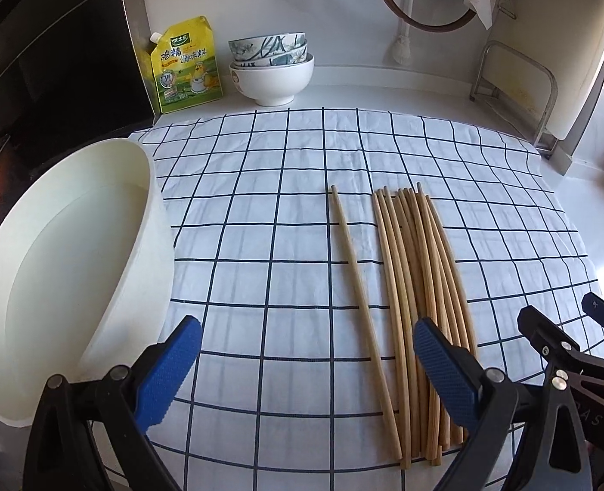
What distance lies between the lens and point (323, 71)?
1.364 feet

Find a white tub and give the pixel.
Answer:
[66,274]

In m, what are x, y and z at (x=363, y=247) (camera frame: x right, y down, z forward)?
(0.050, 0.002, 0.213)

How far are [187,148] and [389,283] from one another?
295mm

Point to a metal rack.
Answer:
(553, 92)

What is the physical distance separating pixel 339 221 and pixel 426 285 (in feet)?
0.31

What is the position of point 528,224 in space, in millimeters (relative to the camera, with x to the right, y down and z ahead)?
(265, -24, 223)

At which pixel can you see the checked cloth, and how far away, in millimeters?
(264,213), 239 millimeters

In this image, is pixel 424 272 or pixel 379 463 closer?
pixel 379 463

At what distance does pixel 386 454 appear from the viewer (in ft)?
0.40

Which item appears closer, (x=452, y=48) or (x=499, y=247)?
(x=499, y=247)

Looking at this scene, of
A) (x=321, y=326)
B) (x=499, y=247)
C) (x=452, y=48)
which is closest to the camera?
(x=321, y=326)

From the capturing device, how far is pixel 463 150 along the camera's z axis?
300mm

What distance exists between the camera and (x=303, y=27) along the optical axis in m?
0.35

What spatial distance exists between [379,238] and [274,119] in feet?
0.72

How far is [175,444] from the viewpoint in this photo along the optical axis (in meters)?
0.12

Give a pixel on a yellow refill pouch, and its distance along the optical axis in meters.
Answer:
[183,65], 0.359 meters

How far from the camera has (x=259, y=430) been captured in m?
0.14

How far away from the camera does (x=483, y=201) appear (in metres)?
0.24

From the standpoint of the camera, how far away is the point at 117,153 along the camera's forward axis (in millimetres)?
211

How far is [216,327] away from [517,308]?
0.829 feet
